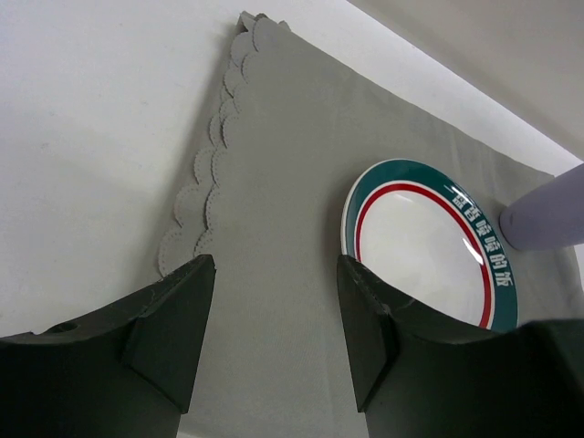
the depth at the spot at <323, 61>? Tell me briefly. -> It's roughly 0.367 m from the lens.
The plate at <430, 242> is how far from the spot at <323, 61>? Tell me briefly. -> That's roughly 0.212 m.
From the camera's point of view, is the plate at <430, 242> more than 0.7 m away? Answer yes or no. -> No
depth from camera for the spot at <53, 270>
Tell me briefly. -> Maybe 0.197 m.
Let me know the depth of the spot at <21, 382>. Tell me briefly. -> About 0.046 m.
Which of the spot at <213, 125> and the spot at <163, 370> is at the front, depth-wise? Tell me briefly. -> The spot at <163, 370> is closer to the camera.
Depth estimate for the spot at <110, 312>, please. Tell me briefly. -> Close to 0.085 m.
